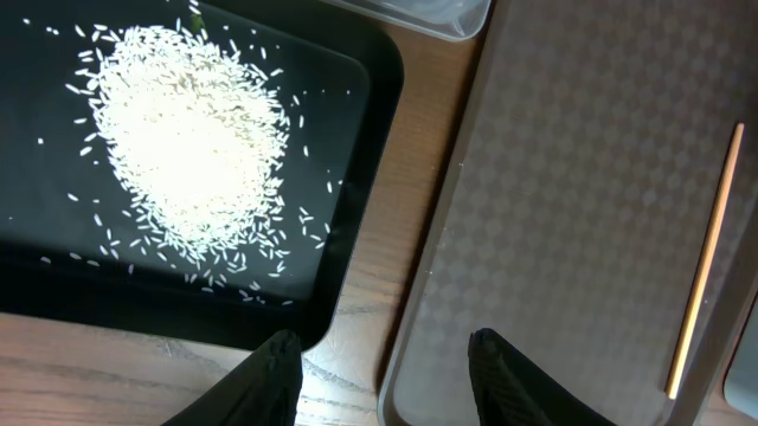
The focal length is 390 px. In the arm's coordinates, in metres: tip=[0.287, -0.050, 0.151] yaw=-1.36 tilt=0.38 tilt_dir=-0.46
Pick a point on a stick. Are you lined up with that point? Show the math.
Stick: at (725, 184)
Where the gripper would land: (320, 227)
Error right in the image: about 0.331 m
Error up in the image: about 0.027 m
Image right, in the arm's axes = (cos(yaw), sin(yaw)) = (cos(-1.36), sin(-1.36)) = (0.209, -0.978)
Image up, in the arm's axes = (-sin(yaw), cos(yaw)) = (0.978, 0.209)
Move = error right * image right + error up * image up = 0.331 * (0.209, -0.978) + 0.027 * (0.978, 0.209) = (0.096, -0.318) m
Goal = tip + move = (0.287, -0.050) + (0.096, -0.318) = (0.383, -0.368) m
Distance to move = sqrt(0.096^2 + (-0.318)^2) = 0.332 m
Lined up (within 0.02 m)? 0.332 >= 0.02, so no
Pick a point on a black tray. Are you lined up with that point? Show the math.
Black tray: at (338, 57)
Where the gripper would land: (320, 227)
Error right in the image: about 0.011 m
Error up in the image: about 0.104 m
Image right, in the arm's axes = (cos(yaw), sin(yaw)) = (cos(-1.36), sin(-1.36)) = (0.209, -0.978)
Image up, in the arm's axes = (-sin(yaw), cos(yaw)) = (0.978, 0.209)
Move = error right * image right + error up * image up = 0.011 * (0.209, -0.978) + 0.104 * (0.978, 0.209) = (0.104, 0.011) m
Goal = tip + move = (0.287, -0.050) + (0.104, 0.011) = (0.391, -0.039) m
Distance to move = sqrt(0.104^2 + 0.011^2) = 0.105 m
Lined up (within 0.02 m)? 0.105 >= 0.02, so no
